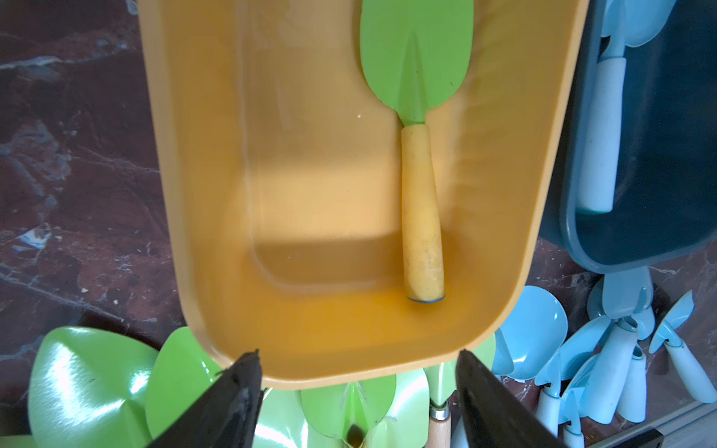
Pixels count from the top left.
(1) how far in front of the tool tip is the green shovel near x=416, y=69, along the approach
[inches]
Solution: 4 inches
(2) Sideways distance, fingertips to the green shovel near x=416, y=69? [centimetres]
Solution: 4 centimetres right
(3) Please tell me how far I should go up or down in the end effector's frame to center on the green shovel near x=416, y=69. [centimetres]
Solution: 10 centimetres up
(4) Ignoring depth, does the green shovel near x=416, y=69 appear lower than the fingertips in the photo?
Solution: no
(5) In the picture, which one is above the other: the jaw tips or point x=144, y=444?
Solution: the jaw tips
